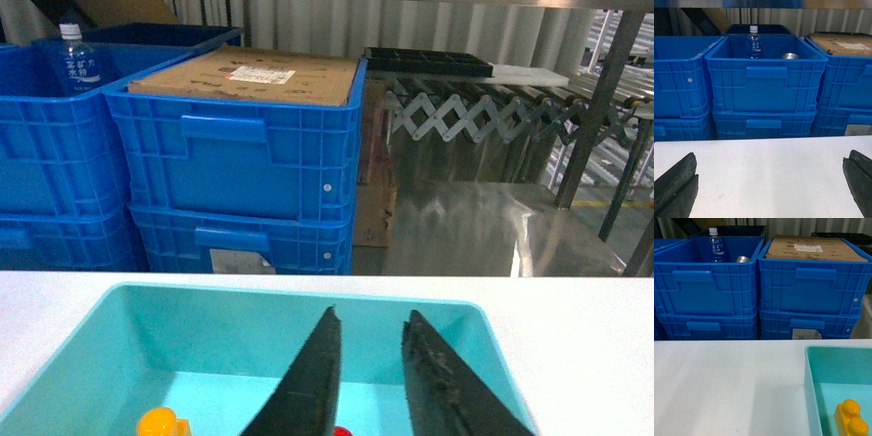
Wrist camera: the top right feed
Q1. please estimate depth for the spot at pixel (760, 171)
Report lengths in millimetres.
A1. About 411 millimetres.

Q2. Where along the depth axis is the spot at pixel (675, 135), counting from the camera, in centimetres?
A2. About 51.0 centimetres.

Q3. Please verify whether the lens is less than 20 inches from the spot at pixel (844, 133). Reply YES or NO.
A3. NO.

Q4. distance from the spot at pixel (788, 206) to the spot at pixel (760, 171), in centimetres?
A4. About 9.9 centimetres.

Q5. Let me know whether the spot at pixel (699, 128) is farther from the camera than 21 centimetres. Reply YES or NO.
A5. YES.

